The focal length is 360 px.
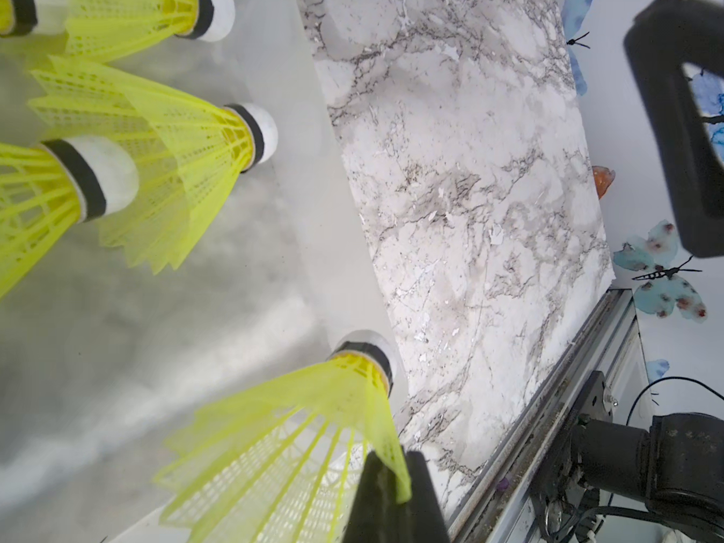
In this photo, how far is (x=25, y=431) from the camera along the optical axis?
0.130m

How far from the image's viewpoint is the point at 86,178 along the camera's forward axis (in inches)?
4.26

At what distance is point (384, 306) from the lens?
233 millimetres

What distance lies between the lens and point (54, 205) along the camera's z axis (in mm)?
105

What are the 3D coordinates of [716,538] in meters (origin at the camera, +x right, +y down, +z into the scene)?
(0.269, 0.190, 0.259)

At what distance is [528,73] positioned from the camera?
385mm

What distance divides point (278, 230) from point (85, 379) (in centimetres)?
9.5

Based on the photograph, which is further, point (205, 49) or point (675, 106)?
point (205, 49)

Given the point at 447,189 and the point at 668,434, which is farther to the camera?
the point at 668,434

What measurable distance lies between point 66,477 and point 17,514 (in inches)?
0.54

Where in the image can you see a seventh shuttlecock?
(302, 463)

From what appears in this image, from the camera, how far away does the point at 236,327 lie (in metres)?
0.175

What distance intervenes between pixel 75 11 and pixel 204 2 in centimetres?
4.5

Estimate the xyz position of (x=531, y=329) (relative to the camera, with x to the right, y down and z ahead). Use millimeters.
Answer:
(172, 54, 354)

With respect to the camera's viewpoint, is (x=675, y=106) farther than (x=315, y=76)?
No

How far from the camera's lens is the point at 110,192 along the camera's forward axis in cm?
11.3

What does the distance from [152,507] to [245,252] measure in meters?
0.103

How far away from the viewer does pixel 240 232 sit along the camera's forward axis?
0.586 ft
